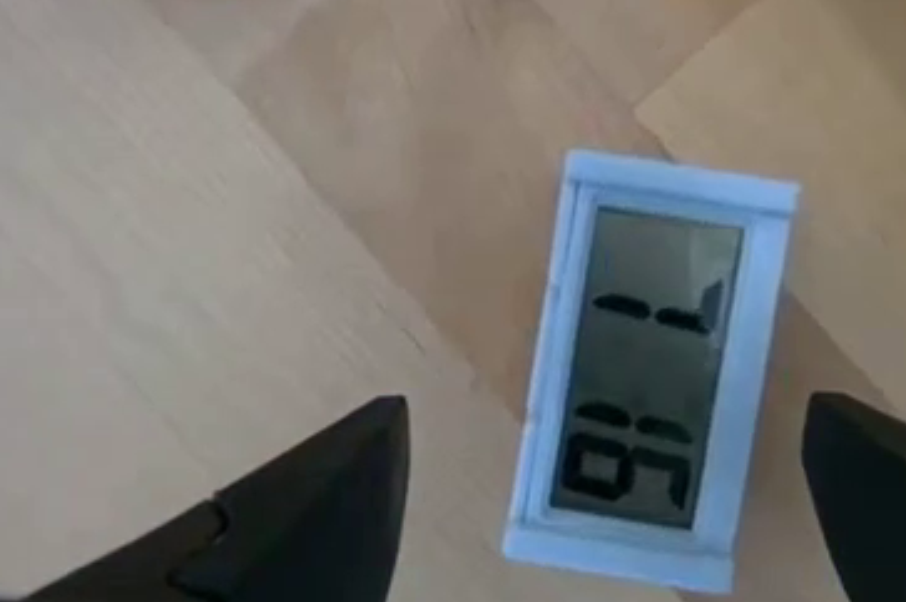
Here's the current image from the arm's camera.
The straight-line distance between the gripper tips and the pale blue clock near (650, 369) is 0.016 meters.
